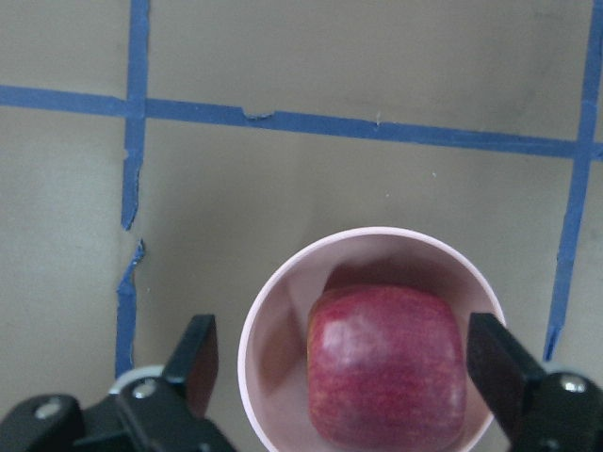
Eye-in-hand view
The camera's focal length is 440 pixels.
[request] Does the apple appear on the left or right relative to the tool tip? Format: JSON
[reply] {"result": "right"}
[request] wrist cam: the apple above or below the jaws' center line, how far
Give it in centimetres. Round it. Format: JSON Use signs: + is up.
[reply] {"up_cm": -3}
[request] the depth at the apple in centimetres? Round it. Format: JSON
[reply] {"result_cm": 18}
